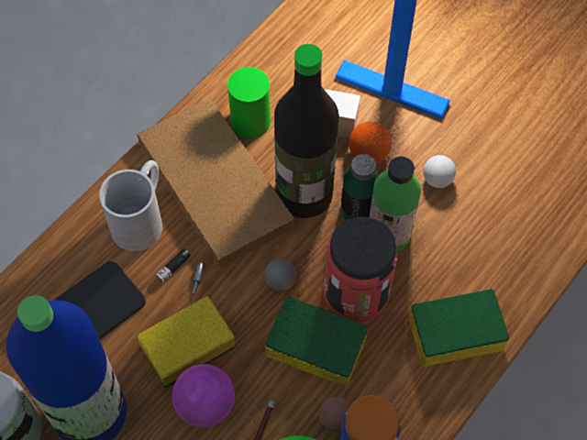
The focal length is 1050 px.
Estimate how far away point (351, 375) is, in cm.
126.3
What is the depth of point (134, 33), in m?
2.348
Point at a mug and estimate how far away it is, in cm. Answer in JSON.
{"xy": [130, 200], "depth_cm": 135.3}
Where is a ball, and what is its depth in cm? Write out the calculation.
Pixel: (203, 395)
Edges: (172, 395), (234, 395)
Size in the image = 234 - 172 = 62 px
True size ≈ 7.0 cm
Distance from the camera = focal length · true size / size in the image = 1050 · 7.0 / 62 = 118.5 cm
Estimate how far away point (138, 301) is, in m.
1.301
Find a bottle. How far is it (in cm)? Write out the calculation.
Pixel: (66, 369)
Edges: (25, 387), (104, 352)
Size in the image = √((104 - 25)² + (387 - 352)²) = 86 px
True size ≈ 8.5 cm
Distance from the camera = focal length · true size / size in the image = 1050 · 8.5 / 86 = 103.8 cm
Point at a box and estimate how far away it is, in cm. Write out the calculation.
Pixel: (215, 181)
Edges: (179, 203), (251, 157)
Size in the image = √((251 - 179)² + (203 - 157)²) = 85 px
True size ≈ 11.4 cm
Distance from the camera = focal length · true size / size in the image = 1050 · 11.4 / 85 = 140.8 cm
